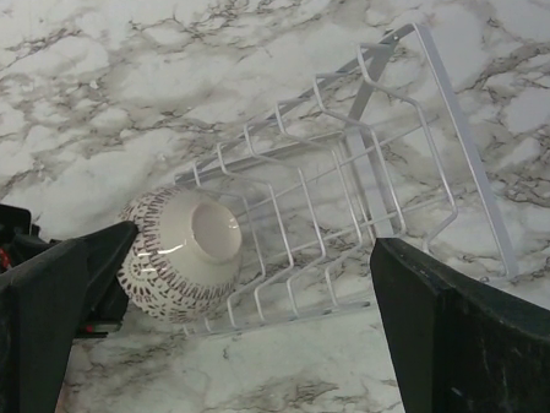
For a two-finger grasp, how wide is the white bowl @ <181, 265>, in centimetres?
Around 8.3 centimeters, I'd say.

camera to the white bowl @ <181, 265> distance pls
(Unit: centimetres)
I'd estimate 34.5 centimeters.

